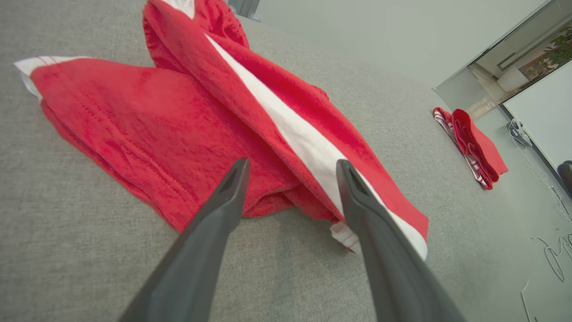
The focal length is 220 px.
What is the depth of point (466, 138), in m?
0.407
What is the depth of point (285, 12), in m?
0.591
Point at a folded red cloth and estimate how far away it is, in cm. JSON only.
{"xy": [473, 142], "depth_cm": 39.7}
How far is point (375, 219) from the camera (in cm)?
7.2
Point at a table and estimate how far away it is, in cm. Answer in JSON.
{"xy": [67, 223], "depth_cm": 10.5}
